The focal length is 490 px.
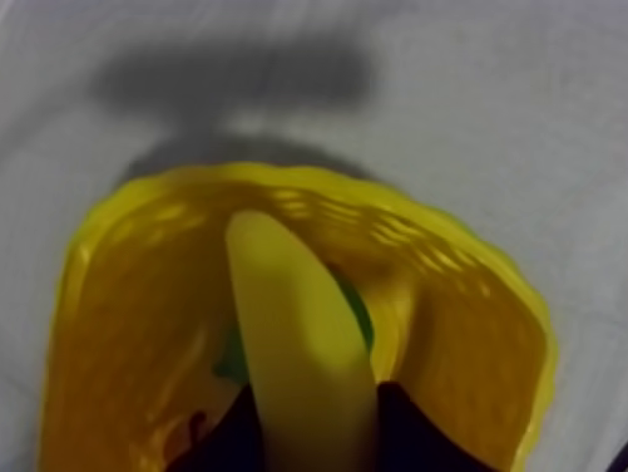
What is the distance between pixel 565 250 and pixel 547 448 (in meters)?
0.131

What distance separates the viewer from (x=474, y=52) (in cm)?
27.0

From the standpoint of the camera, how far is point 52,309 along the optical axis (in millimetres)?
295

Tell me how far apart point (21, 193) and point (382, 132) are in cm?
24.6

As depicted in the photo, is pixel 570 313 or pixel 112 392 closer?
pixel 112 392

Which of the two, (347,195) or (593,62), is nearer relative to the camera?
(347,195)

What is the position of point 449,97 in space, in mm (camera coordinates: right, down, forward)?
(80, -82, 272)

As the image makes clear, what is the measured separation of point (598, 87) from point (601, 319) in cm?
15.0

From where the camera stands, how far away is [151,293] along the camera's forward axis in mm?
227

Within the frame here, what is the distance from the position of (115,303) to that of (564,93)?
0.283 m

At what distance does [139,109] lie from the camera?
0.287m

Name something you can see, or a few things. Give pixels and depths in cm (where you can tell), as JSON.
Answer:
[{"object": "yellow basket", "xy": [127, 262], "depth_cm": 20.3}, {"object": "banana", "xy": [296, 314]}]

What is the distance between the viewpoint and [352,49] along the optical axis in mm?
275

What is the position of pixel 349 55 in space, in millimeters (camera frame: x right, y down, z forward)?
(21, -107, 276)

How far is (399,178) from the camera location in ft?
0.904

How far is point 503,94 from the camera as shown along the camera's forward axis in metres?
0.269

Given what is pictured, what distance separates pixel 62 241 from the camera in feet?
0.959

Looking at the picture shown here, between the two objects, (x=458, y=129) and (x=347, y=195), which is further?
(x=458, y=129)
